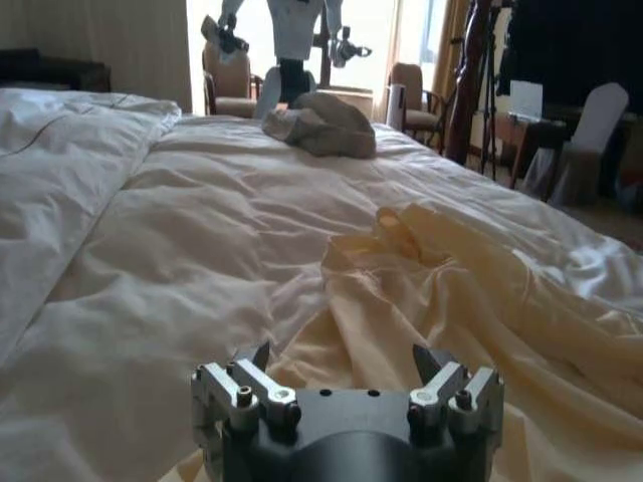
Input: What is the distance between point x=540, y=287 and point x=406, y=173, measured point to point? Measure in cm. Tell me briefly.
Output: The segment joining point x=540, y=287 and point x=406, y=173 has a length of 54.5 cm.
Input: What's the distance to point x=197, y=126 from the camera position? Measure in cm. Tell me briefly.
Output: The depth of point x=197, y=126 is 126.3 cm.
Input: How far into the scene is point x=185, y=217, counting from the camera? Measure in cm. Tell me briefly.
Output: Point x=185, y=217 is at a depth of 57.7 cm.
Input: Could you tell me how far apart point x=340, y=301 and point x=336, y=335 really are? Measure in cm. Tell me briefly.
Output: The distance of point x=340, y=301 from point x=336, y=335 is about 3.3 cm.
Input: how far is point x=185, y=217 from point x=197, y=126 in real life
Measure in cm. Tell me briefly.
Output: Measured in 3D, the distance from point x=197, y=126 to point x=185, y=217 is 79.3 cm.
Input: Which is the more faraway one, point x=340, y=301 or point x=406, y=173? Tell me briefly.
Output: Of the two, point x=340, y=301 and point x=406, y=173, the farther is point x=406, y=173.
